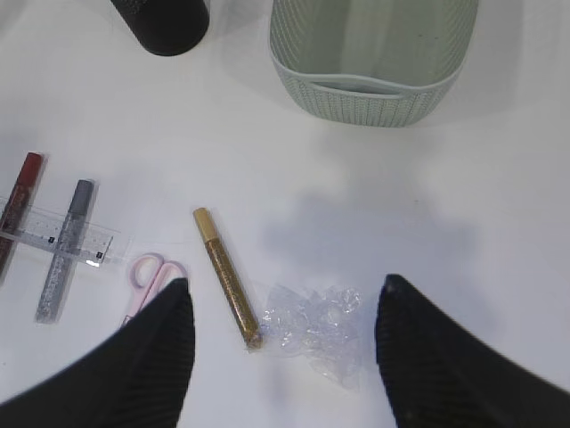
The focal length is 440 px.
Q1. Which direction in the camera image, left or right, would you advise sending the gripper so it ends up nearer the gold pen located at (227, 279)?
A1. left

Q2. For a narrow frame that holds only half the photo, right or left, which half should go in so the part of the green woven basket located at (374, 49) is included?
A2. right

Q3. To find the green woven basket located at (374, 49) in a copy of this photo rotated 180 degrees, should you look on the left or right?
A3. left

